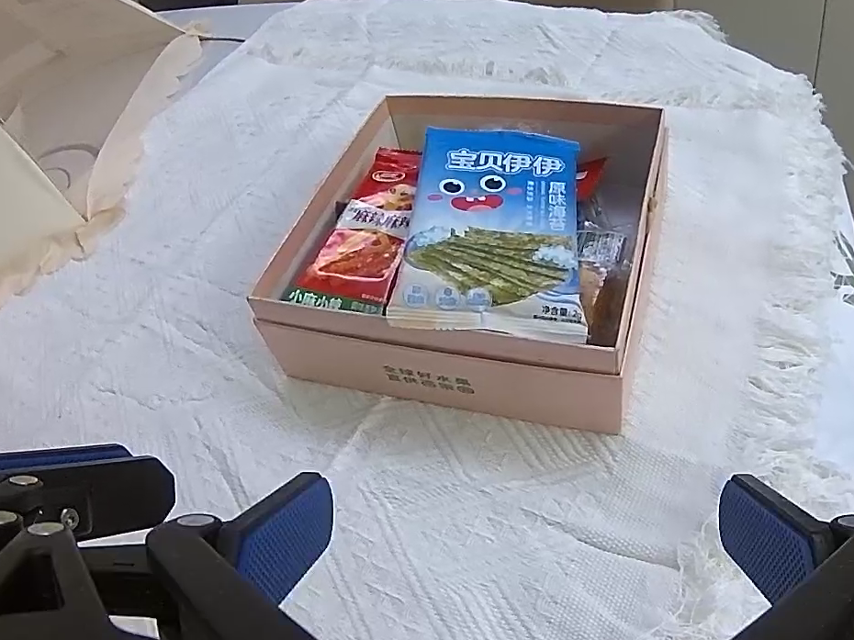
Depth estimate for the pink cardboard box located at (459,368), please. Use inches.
Around 12.7 in.
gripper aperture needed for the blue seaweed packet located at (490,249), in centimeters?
Around 8.2 cm, I'd say.
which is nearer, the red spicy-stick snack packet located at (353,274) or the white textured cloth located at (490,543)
The white textured cloth, by the look of it.
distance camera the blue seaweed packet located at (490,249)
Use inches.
The camera is 12.7 in from the blue seaweed packet located at (490,249).
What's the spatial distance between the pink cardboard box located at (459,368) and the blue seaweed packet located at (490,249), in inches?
~2.3 in
